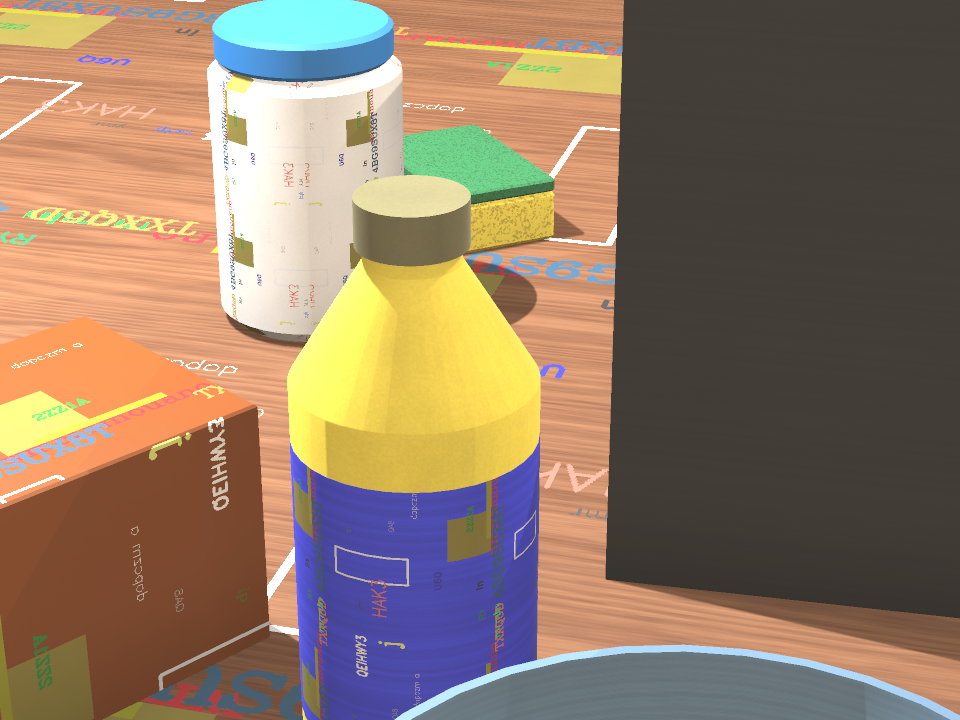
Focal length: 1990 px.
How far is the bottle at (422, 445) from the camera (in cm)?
51.9
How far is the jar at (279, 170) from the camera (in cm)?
79.6
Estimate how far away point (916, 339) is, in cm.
59.1
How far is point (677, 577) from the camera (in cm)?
64.3
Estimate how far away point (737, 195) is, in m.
0.584
